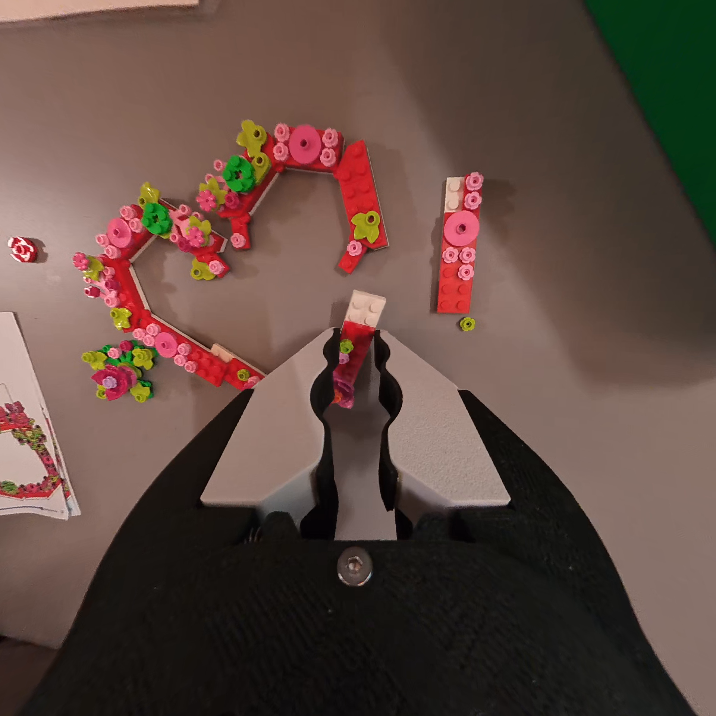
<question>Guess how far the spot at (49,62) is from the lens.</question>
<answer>~16.8 cm</answer>
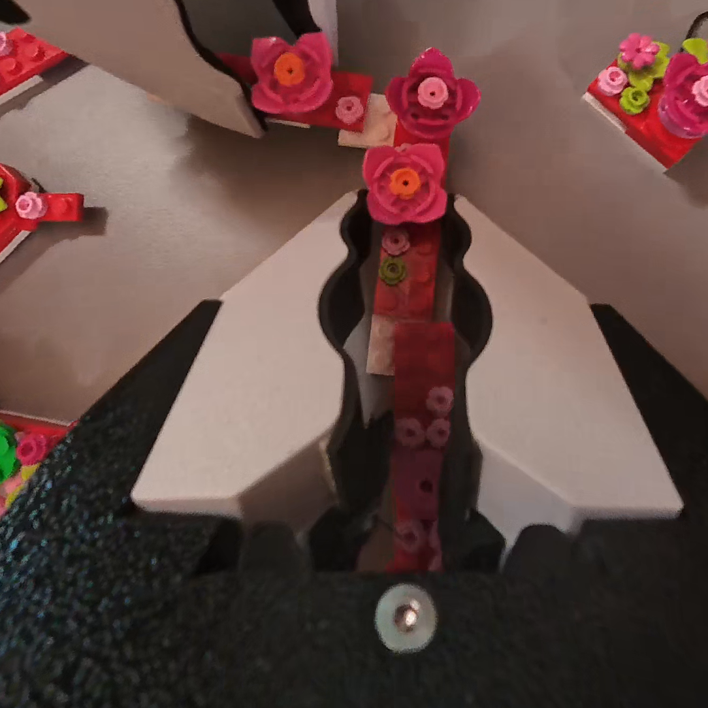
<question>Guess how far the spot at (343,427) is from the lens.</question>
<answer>~7.6 cm</answer>
